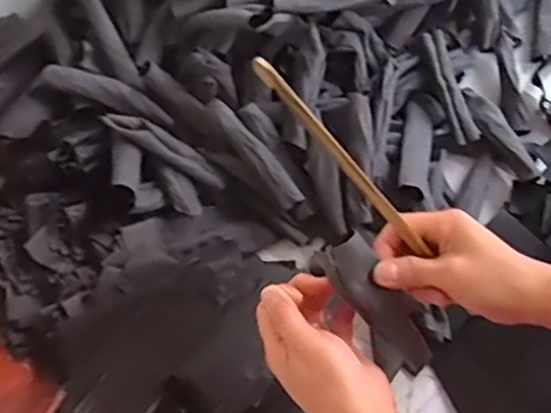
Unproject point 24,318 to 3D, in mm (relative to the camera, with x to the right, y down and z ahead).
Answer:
(-247, 110, 668)

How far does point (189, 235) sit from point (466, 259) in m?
0.374

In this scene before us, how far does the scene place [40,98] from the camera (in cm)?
78.1

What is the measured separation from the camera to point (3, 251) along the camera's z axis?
687 mm

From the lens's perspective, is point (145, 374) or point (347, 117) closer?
point (145, 374)

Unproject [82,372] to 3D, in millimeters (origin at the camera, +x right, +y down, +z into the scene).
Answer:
(-184, 159, 645)

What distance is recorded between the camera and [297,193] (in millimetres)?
729

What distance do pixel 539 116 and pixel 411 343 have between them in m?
0.442

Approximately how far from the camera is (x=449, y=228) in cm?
46.8

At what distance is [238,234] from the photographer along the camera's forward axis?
2.476 feet

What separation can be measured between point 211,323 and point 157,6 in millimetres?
392

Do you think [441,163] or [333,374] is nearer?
[333,374]

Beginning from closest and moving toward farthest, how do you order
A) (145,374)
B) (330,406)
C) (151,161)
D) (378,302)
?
(330,406)
(378,302)
(145,374)
(151,161)

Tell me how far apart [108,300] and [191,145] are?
196mm

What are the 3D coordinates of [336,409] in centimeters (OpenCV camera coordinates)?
(4.2, 13.5, 42.9)

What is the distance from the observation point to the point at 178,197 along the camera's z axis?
2.375ft

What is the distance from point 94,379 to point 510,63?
637 millimetres

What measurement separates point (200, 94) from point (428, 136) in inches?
11.24

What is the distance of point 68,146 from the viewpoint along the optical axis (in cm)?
71.5

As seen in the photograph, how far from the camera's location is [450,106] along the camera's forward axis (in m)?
0.781

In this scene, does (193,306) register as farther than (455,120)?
No

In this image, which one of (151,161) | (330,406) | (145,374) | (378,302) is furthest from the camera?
(151,161)

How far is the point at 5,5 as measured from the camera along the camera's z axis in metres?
0.818
